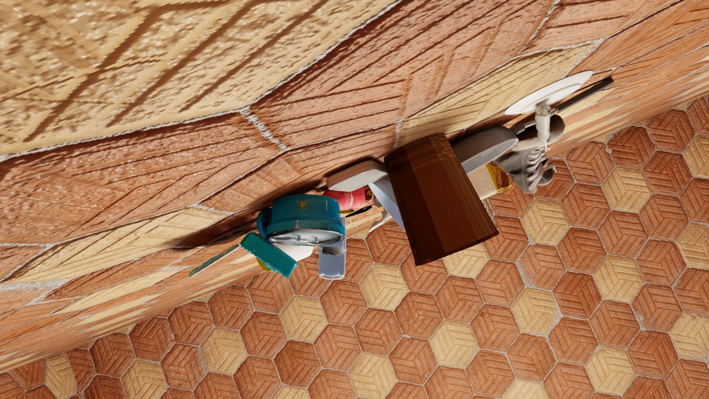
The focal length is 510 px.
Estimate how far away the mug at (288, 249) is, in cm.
112.8
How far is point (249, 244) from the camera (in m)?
0.838
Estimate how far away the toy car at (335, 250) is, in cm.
108.1
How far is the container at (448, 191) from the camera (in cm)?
76.6
